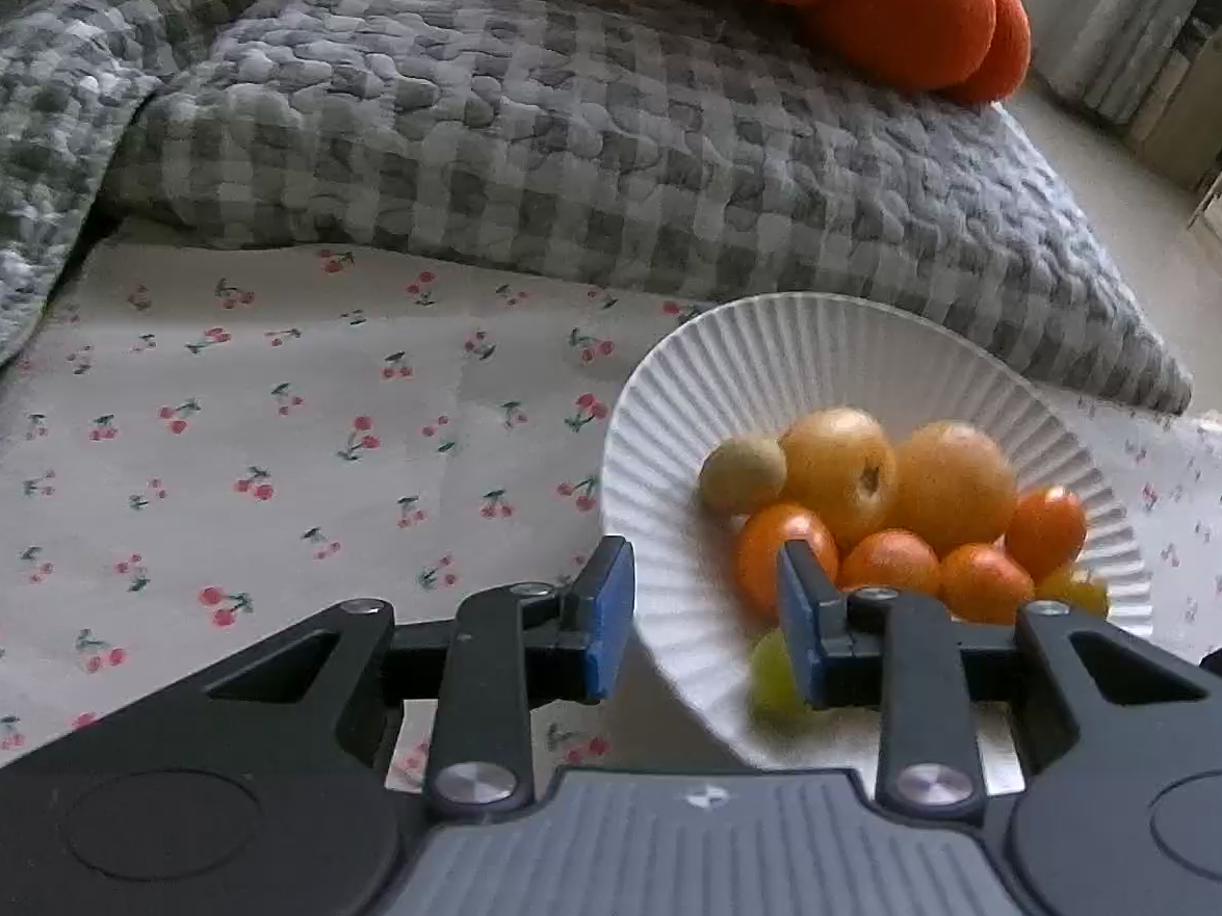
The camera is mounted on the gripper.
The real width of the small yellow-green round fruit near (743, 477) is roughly 3 cm.
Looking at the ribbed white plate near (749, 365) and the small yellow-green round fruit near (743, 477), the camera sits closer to the small yellow-green round fruit.
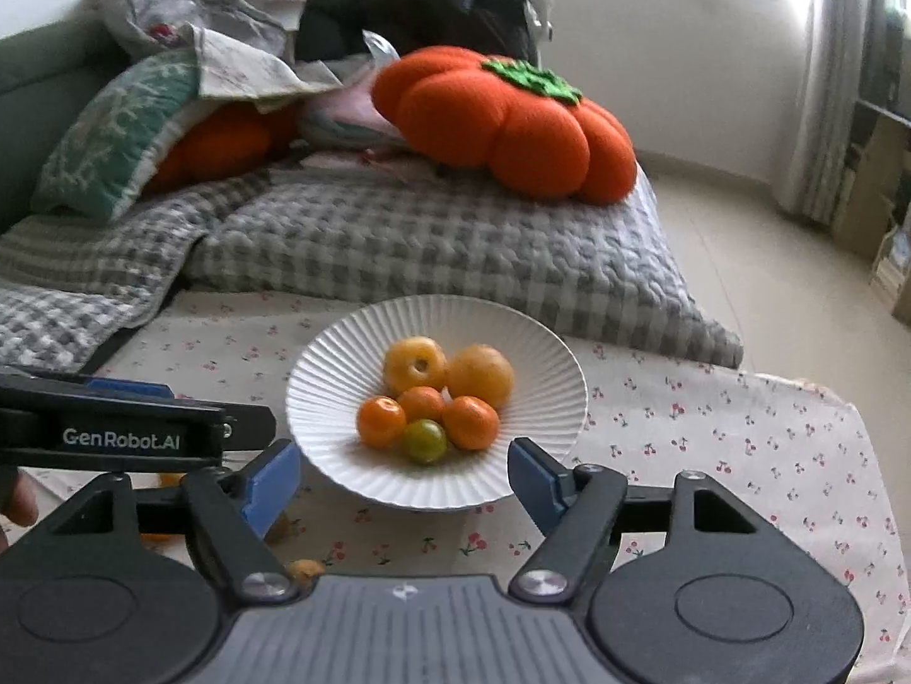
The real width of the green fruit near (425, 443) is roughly 3 cm.
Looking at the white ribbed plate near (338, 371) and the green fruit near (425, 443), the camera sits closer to the green fruit.
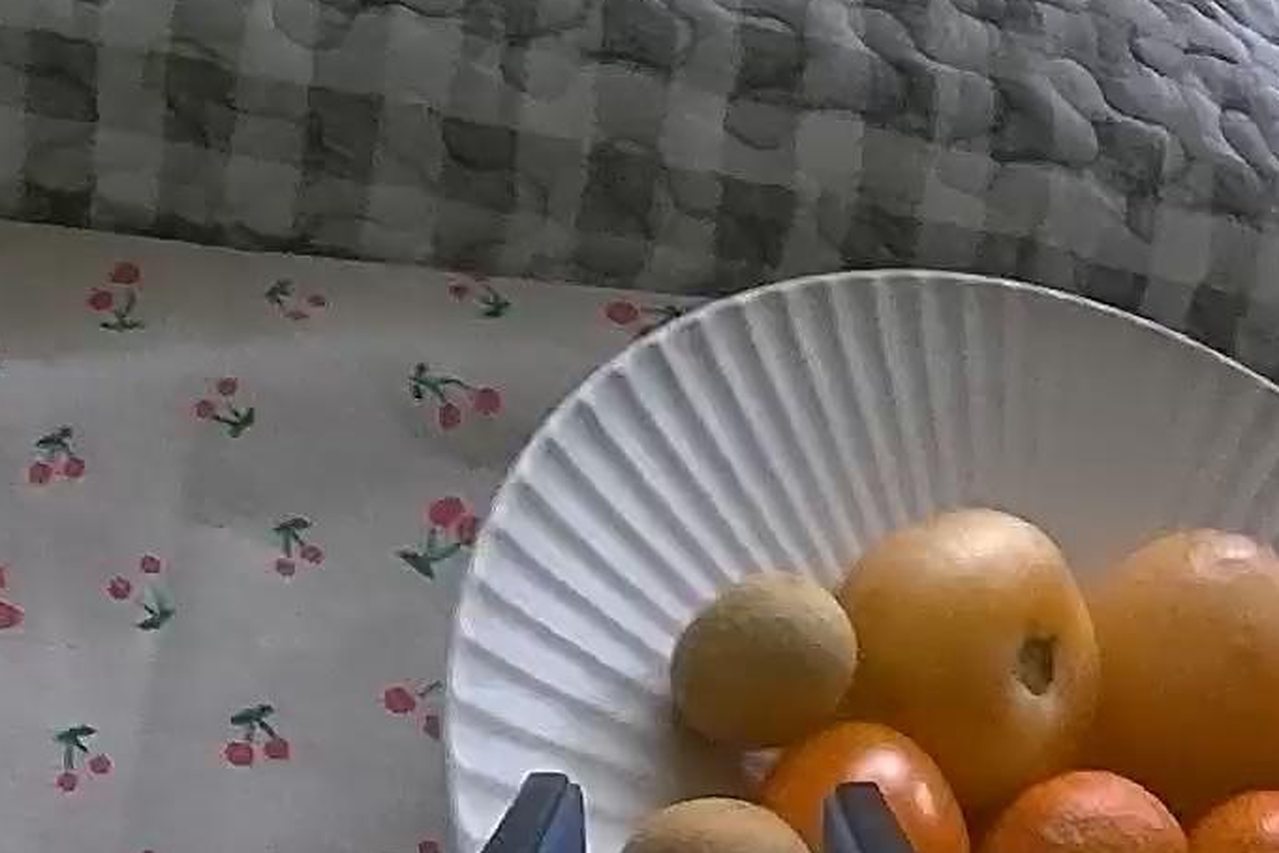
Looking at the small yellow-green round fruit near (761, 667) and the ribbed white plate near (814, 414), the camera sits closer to the small yellow-green round fruit.
